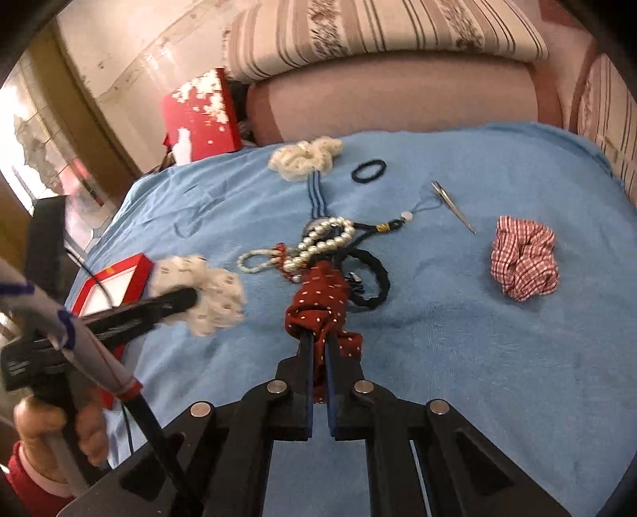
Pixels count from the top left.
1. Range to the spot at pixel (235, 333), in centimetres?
22.6 cm
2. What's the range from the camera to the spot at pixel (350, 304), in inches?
8.2 in
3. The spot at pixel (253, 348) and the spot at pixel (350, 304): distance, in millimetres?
97 mm
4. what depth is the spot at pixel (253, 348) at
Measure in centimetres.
21.1 cm
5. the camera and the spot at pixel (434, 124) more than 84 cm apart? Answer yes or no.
no
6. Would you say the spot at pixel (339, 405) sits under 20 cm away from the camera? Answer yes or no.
yes
